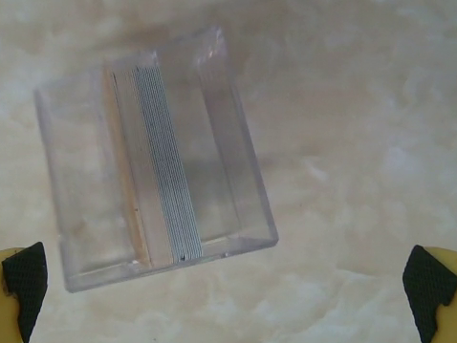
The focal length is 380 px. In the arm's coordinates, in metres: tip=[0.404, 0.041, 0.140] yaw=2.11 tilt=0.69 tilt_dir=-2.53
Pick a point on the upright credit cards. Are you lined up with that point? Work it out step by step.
Upright credit cards: pixel (163, 168)
Where the gripper would land if it went straight down: (234, 236)
Offset right in the picture: about -0.029 m
Offset up in the picture: about 0.032 m
Picture right, in the arm's axes = (cos(yaw), sin(yaw)) = (cos(2.11), sin(2.11)) = (-0.513, 0.858)
Picture up, in the arm's axes = (-sin(yaw), cos(yaw)) = (-0.858, -0.513)
Move = offset right * picture right + offset up * picture up = -0.029 * (-0.513, 0.858) + 0.032 * (-0.858, -0.513) = (-0.013, -0.041) m
New position = tip + move = (0.404, 0.041) + (-0.013, -0.041) = (0.391, 0.000) m
Length of the move = sqrt((-0.013)^2 + (-0.041)^2) = 0.043 m
Lined up (within 0.02 m)? 0.043 >= 0.02, so no
